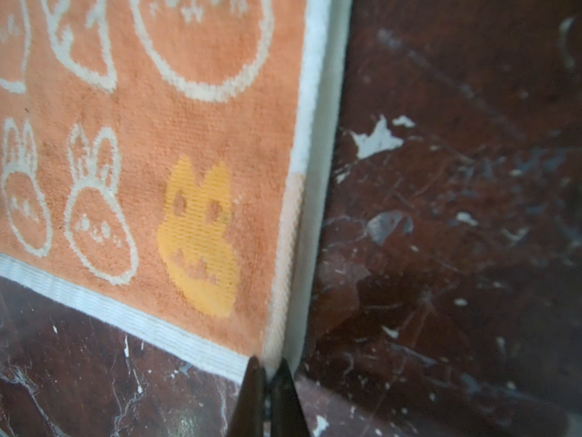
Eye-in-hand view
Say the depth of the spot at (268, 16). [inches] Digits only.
3
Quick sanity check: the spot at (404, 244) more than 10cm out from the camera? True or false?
false
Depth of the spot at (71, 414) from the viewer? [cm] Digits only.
18
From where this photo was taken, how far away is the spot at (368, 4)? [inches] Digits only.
3
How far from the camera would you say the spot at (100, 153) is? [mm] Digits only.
105
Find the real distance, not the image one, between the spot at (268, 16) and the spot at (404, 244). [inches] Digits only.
3
